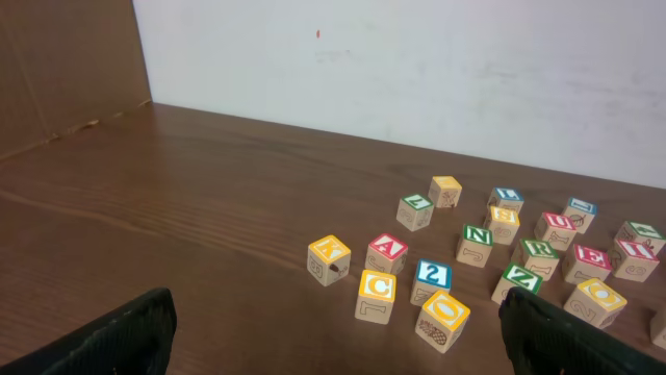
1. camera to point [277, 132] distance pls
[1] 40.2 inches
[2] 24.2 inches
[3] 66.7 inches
[2]
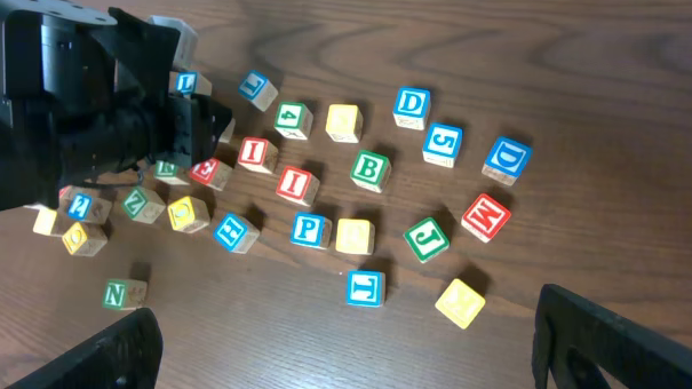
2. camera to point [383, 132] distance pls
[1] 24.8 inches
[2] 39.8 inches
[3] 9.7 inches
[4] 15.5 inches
[4]
